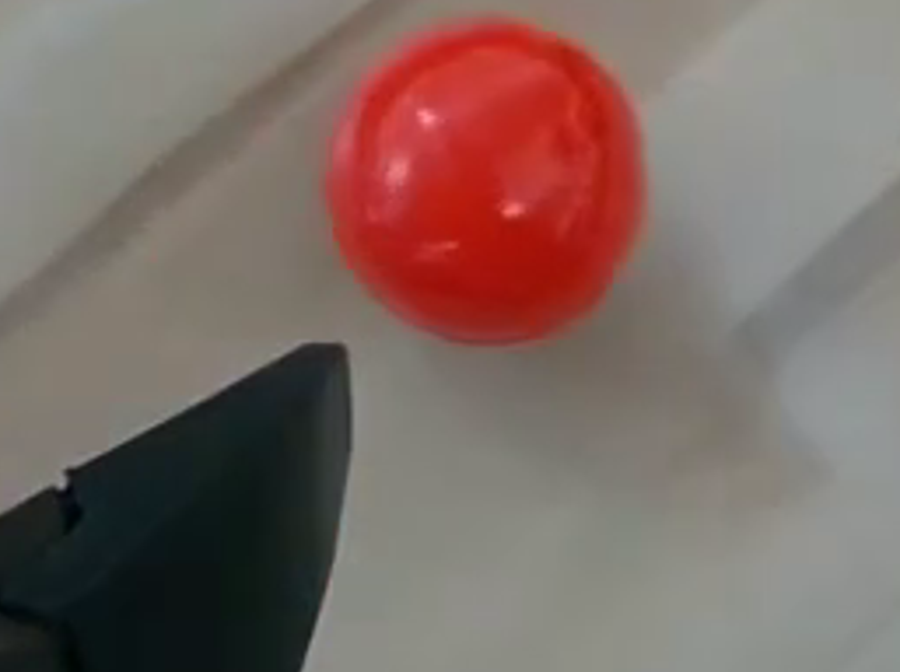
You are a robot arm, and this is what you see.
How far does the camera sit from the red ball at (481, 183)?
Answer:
0.174m
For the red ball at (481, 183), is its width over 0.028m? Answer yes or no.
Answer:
yes
